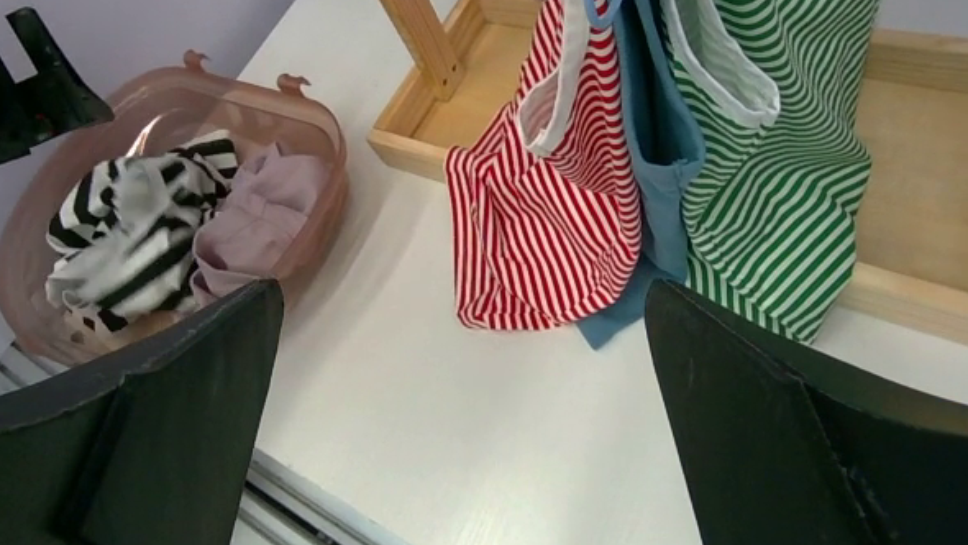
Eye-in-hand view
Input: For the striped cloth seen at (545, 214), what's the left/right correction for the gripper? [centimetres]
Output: 7.1 cm to the right.
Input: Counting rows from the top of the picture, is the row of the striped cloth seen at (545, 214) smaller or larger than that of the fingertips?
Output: Smaller.
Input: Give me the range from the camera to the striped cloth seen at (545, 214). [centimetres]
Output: 57.4 cm.
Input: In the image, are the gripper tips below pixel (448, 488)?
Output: No.
